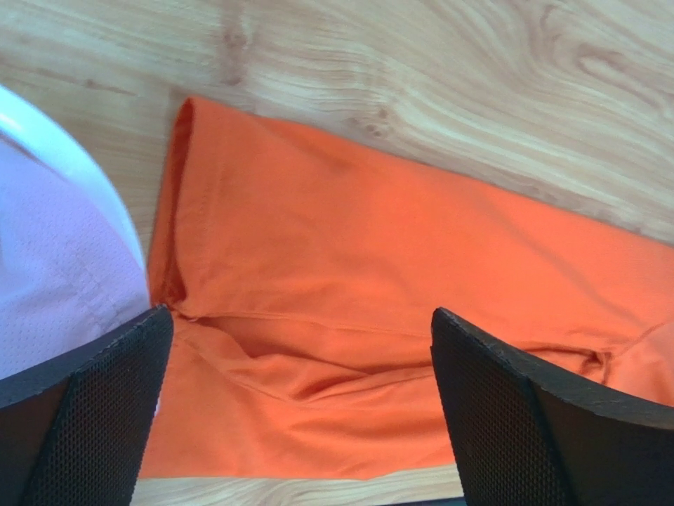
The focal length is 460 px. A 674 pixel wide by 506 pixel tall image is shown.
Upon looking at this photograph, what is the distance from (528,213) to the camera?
13.42 inches

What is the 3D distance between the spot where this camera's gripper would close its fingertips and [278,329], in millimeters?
132

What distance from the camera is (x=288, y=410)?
29.6cm

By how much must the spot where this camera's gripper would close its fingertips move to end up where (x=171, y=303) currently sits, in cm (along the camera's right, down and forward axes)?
(-7.8, 0.7, 9.2)

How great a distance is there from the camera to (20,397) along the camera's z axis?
0.07 m

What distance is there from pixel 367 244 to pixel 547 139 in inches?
6.07

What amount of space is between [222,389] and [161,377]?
14.5 centimetres

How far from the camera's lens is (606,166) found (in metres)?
0.36

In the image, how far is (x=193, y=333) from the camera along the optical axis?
251 mm

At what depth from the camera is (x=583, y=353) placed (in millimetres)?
424

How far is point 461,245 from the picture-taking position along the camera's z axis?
1.056ft

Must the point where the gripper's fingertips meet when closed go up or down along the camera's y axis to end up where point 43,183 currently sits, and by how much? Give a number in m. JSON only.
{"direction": "up", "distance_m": 0.040}

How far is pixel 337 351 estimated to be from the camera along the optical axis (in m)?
0.30

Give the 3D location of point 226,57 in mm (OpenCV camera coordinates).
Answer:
(-54, -96, 220)

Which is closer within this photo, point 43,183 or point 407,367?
point 43,183

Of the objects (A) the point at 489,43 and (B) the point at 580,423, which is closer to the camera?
(B) the point at 580,423

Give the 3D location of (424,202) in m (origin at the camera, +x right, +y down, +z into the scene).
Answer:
(0.055, -0.032, 0.297)

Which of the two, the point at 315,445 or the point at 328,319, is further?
the point at 315,445

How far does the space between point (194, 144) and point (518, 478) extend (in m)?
0.20

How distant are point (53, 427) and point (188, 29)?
0.629 feet

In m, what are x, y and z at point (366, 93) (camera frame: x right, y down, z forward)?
(0.016, -0.090, 0.258)

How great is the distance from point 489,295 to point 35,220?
11.95 inches

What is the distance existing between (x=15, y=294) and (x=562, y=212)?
355mm

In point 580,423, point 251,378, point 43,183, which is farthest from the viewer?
point 251,378

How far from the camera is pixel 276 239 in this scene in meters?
0.26

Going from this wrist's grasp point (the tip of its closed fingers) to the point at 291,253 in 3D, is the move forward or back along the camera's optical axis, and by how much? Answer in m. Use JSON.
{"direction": "forward", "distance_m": 0.116}

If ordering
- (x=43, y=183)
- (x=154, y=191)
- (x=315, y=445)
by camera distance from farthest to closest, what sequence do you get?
1. (x=315, y=445)
2. (x=154, y=191)
3. (x=43, y=183)
